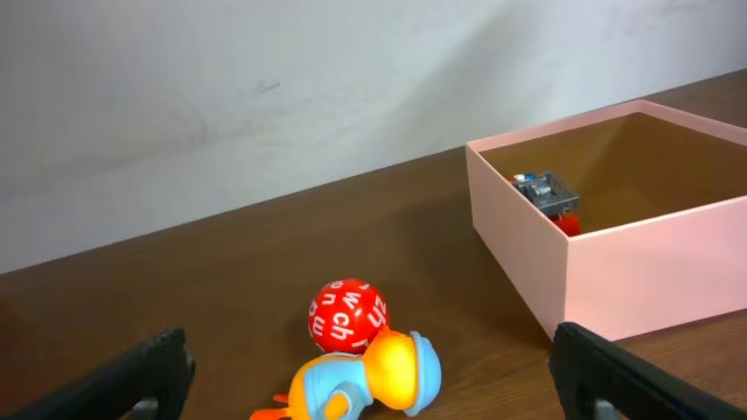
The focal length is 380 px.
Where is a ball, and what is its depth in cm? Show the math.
Position in the image: (348, 315)
Opposite edges: (309, 316), (388, 316)
Size in the image = 388 − 309 = 79 px
Real size ≈ 6.2 cm
Distance from the camera = focal length × real size ÷ size in the image = 380 × 6.2 ÷ 79 = 29.8 cm
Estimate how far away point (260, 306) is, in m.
0.399
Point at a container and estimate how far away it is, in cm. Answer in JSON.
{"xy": [654, 263], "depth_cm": 23.2}
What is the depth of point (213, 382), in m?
0.325
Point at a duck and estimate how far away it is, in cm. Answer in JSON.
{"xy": [363, 379], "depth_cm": 24.8}
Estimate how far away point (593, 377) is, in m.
0.078
